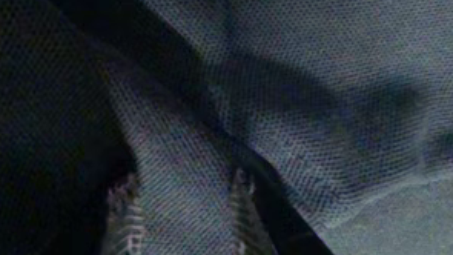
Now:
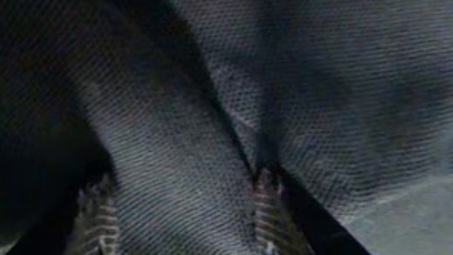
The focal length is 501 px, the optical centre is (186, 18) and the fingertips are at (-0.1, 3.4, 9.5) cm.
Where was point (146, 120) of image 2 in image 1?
[145, 142]
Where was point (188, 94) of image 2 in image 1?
[182, 116]
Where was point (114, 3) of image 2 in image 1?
[105, 41]
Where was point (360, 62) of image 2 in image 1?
[334, 76]
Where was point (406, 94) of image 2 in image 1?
[377, 101]
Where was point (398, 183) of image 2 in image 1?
[381, 183]
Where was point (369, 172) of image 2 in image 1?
[354, 176]
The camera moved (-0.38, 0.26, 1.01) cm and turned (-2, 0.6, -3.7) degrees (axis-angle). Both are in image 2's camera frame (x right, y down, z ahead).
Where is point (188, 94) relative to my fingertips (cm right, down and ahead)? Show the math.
Same point in image 1: (182, 116)
Lens distortion: small
Corrected for the turn = (182, 116) rotated by (2, -0.6, 3.7) degrees = (171, 97)
Disparity in x = 171 - 188 = -17 px
Pixels from centre = 171 - 186 = -15 px
Depth = (focal length * move right - pixels from centre * move ahead) / disparity = (501 * (-0.38) - (-15) * 1.01) / (-17) = (-190.38 - (-15.15)) / (-17) = -175.23 / (-17) = 10.3 cm
Right of the camera = (x - centre x) * depth / focal length = (188 - 186) * 10.3 / 501 = 0.0 cm
Down from the camera = (y - centre y) * depth / focal length = (94 - 18) * 10.3 / 501 = 1.6 cm
Offset = (right, down, depth) - fingertips = (0.0, 1.6, 10.3) - (-0.1, 3.4, 9.5) = (0.1, -1.8, 0.8) cm
Would the fingertips close on that exact spot? maybe
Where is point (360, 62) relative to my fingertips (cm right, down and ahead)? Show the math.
Same point in image 1: (334, 76)
Lens distortion: small
Corrected for the turn = (334, 76) rotated by (2, -0.6, 3.7) degrees = (324, 67)
Disparity in x = 324 - 360 = -36 px
Pixels from centre = 324 - 186 = 138 px
Depth = (focal length * move right - pixels from centre * move ahead) / disparity = (501 * (-0.38) - 138 * 1.01) / (-36) = (-190.38 - 139.38) / (-36) = -329.76 / (-36) = 9.2 cm
Right of the camera = (x - centre x) * depth / focal length = (360 - 186) * 9.2 / 501 = 3.2 cm
Down from the camera = (y - centre y) * depth / focal length = (62 - 18) * 9.2 / 501 = 0.8 cm
Offset = (right, down, depth) - fingertips = (3.2, 0.8, 9.2) - (-0.1, 3.4, 9.5) = (3.3, -2.6, -0.3) cm
Would the fingertips close on that exact spot? no
